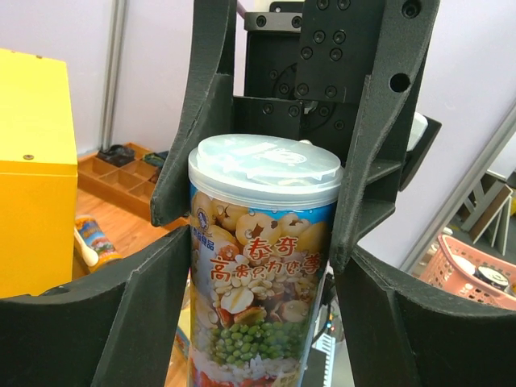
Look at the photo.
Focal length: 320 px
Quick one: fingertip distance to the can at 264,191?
50 millimetres away.
